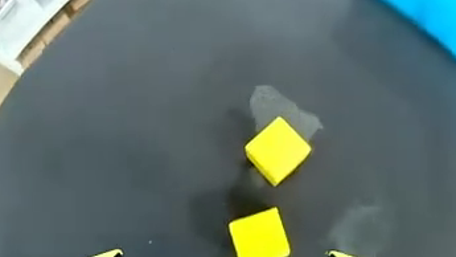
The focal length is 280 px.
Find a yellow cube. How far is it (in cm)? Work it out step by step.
Position in the image: (259, 237)
Opposite edges: (234, 247), (284, 231)
Apparent size = sqrt((284 - 234)**2 + (247 - 231)**2) = 52 px
Physical size ~ 3.2 cm
Distance from the camera = focal length * physical size / apparent size = 280 * 3.2 / 52 = 17.2 cm
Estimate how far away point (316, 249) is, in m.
0.182
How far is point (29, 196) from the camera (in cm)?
21.5
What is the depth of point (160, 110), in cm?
21.7
